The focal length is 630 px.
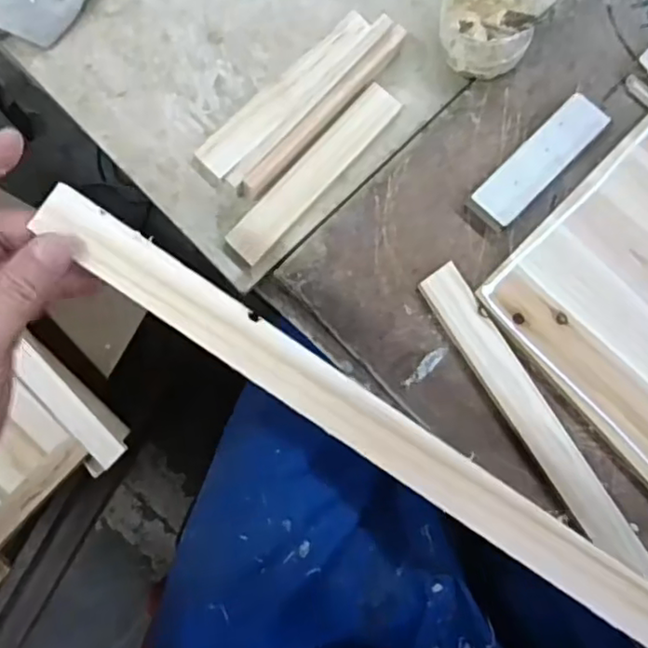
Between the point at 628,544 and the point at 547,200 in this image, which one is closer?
the point at 628,544

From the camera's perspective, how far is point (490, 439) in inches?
16.64

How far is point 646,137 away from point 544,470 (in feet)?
0.80

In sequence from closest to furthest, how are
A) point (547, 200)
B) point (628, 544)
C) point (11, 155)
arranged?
point (11, 155), point (628, 544), point (547, 200)

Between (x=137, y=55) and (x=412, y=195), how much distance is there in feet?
0.72

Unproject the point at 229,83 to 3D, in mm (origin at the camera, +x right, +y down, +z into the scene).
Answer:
(-68, -173, 455)

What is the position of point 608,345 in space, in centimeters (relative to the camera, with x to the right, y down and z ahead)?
(19.2, 1.5, 42.7)

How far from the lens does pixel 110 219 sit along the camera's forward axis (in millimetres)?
309

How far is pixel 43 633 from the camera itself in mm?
1042

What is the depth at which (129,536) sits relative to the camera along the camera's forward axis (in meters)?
1.07

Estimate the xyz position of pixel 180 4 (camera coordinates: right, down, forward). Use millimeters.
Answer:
(-104, -231, 458)

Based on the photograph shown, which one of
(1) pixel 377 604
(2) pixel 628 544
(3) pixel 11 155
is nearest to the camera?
(3) pixel 11 155

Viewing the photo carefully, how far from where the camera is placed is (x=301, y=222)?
1.455 ft

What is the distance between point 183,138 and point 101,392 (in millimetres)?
352

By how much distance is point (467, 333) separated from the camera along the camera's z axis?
42.4 centimetres

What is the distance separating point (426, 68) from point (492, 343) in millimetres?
208

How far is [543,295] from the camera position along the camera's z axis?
0.43m

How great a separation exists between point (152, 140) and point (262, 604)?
0.36 meters

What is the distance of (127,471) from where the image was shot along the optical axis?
3.445 feet

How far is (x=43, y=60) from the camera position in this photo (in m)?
0.45

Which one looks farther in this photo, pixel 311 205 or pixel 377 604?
pixel 377 604

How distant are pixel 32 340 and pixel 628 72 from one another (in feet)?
1.91
